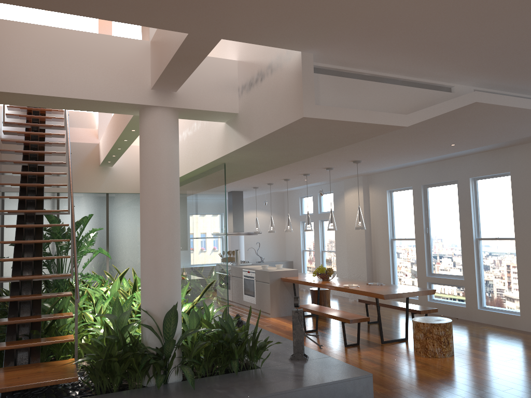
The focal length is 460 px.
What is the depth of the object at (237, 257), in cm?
1018.6
